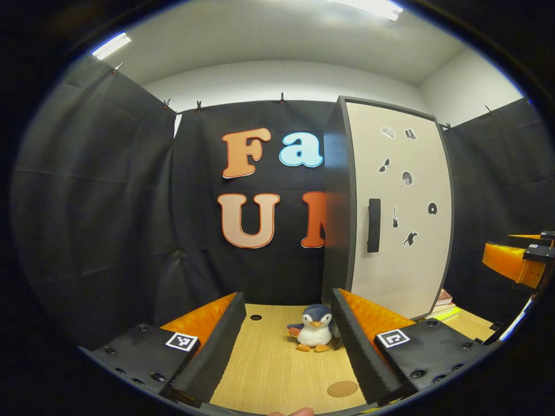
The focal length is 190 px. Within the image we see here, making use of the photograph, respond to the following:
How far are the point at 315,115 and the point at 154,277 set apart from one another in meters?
1.375

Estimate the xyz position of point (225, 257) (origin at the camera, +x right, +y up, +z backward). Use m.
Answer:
(-0.298, -0.317, -0.992)

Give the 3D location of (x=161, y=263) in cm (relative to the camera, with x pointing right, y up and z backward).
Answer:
(-60.7, -32.0, -78.7)

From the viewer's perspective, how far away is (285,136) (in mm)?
1012

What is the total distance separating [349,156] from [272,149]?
0.640 meters

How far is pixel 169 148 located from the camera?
0.951 m

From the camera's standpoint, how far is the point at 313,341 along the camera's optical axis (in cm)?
48.9

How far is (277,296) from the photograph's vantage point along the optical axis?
0.948 metres

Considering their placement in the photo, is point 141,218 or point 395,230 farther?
point 141,218

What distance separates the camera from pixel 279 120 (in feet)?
3.365

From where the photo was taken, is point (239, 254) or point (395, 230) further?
point (239, 254)

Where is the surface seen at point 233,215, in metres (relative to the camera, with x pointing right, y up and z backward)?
(-0.235, -0.047, -0.986)

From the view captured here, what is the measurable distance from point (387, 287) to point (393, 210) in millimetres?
251

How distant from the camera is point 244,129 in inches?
40.62

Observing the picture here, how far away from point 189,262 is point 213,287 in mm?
232

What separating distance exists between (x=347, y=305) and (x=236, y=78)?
161.2 cm

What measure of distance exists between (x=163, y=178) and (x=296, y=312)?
1.098 m

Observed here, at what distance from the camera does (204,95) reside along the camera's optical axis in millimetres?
1076

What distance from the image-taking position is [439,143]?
1.346ft

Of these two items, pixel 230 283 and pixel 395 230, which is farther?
pixel 230 283

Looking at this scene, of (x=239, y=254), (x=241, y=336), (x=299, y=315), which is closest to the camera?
(x=241, y=336)

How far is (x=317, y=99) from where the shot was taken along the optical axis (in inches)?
41.31

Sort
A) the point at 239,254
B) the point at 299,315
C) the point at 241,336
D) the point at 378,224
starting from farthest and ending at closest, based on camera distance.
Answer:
the point at 239,254 → the point at 299,315 → the point at 241,336 → the point at 378,224
